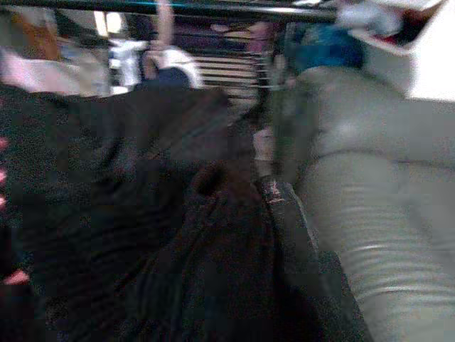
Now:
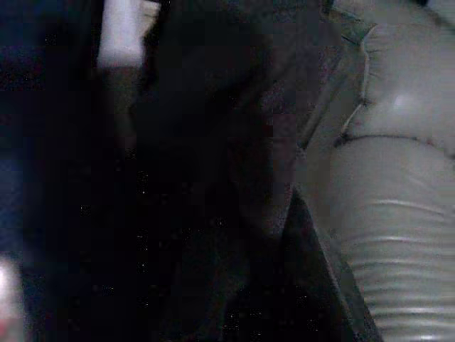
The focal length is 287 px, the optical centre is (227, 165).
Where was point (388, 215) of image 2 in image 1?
[344, 196]
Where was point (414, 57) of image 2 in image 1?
[346, 100]
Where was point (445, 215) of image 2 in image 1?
[382, 191]
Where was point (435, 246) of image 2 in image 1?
[373, 208]
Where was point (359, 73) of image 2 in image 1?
[318, 114]
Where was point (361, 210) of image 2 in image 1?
[328, 197]
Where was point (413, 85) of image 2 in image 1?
[348, 116]
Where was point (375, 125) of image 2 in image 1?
[332, 144]
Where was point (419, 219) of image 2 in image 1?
[363, 195]
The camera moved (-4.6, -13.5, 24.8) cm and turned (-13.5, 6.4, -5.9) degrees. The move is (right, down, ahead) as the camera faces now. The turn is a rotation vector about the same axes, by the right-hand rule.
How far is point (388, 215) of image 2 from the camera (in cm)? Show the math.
In image 1: (344, 196)
Lens distortion: small
Without the rotation = (344, 196) rotated by (13.5, -6.4, 5.9) degrees = (308, 138)
Parallax in x = 308 - 388 = -80 px
Pixels from centre = 308 - 227 = 81 px
Depth = (focal length × move right - pixels from centre × move ahead) / parallax = (287 × (-4.6) - 81 × 24.8) / (-80) = (-1320.2 - 2008.8) / (-80) = -3329 / (-80) = 41.6 cm
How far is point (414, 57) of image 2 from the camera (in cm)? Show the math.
In image 1: (346, 100)
Lens distortion: small
Without the rotation = (346, 100) rotated by (13.5, -6.4, 5.9) degrees = (327, 40)
Parallax in x = 327 - 414 = -87 px
Pixels from centre = 327 - 227 = 100 px
Depth = (focal length × move right - pixels from centre × move ahead) / parallax = (287 × (-4.6) - 100 × 24.8) / (-87) = (-1320.2 - 2480) / (-87) = -3800.2 / (-87) = 43.7 cm
